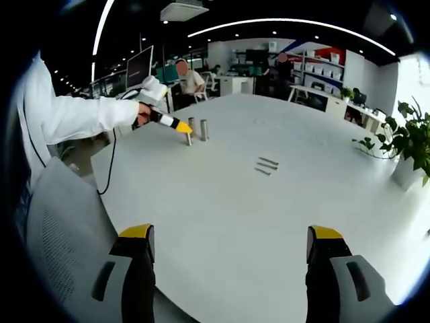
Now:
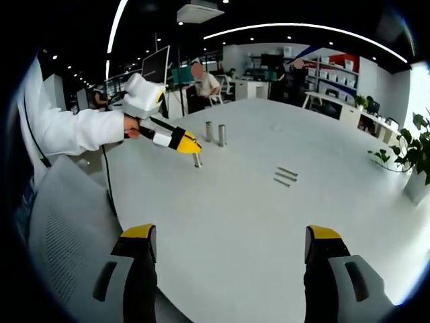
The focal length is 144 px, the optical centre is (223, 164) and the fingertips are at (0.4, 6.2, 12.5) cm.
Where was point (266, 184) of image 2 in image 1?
[248, 174]
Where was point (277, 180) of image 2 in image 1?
[258, 169]
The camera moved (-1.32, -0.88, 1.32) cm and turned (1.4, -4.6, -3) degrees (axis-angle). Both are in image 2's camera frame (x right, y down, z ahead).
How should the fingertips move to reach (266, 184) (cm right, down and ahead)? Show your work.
In image 1: (248, 174)
Lens distortion: small
With the camera's turn undone = (248, 174) rotated by (-1.4, 4.6, 3) degrees = (259, 179)
Shift in x = 259 - 266 = -7 px, too small to triangulate
Estimated depth ≈ 28.8 cm
Right of the camera ≈ 9.1 cm
Down from the camera ≈ 4.1 cm
From the fingertips = (right, down, depth) - fingertips = (9.1, 4.1, 28.8) - (0.4, 6.2, 12.5) = (8.7, -2.1, 16.3) cm
Between the fingers? no
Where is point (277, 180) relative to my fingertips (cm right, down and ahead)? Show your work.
In image 1: (258, 169)
Lens distortion: small
With the camera's turn undone = (258, 169) rotated by (-1.4, 4.6, 3) degrees = (270, 175)
Shift in x = 270 - 277 = -7 px, too small to triangulate
Estimated depth ≈ 29.7 cm
Right of the camera ≈ 12.0 cm
Down from the camera ≈ 3.3 cm
From the fingertips = (right, down, depth) - fingertips = (12.0, 3.3, 29.7) - (0.4, 6.2, 12.5) = (11.6, -2.9, 17.2) cm
Between the fingers? no
